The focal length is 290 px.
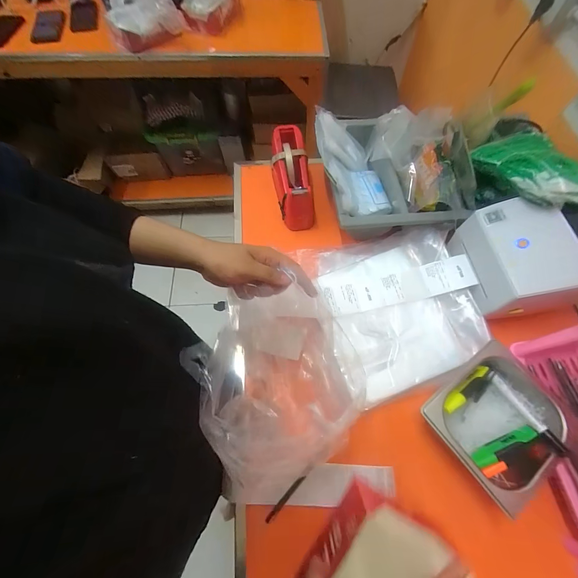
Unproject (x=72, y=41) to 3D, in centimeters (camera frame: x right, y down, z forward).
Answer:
(-64.2, -74.1, 91.7)

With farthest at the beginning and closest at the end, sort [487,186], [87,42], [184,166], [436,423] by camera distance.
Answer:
[184,166] → [87,42] → [487,186] → [436,423]

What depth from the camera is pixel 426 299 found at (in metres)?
0.529

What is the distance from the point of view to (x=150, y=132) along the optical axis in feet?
4.324

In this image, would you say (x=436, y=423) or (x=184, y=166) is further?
(x=184, y=166)

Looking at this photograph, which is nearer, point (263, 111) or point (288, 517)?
point (288, 517)

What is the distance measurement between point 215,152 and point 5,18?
741mm

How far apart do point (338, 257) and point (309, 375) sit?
0.246m

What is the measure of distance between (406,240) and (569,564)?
0.556 m

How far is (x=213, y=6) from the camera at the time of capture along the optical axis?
868mm

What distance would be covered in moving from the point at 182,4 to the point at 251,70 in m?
0.236

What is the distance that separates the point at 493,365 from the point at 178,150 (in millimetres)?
1560

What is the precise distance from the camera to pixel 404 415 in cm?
49.2

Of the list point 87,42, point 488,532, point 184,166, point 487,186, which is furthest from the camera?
point 184,166

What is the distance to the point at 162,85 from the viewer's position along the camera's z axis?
120.0 cm

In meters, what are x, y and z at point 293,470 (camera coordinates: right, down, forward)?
(0.009, 0.266, 0.433)

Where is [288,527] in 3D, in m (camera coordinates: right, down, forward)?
(0.002, 0.381, 0.473)

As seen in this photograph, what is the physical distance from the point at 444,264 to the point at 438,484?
0.379 m

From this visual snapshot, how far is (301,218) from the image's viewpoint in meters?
0.607

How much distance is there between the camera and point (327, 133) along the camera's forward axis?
1.933 feet

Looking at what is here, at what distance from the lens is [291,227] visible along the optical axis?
0.638 m

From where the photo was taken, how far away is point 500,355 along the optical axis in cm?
42.6

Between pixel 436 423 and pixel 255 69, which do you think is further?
pixel 255 69
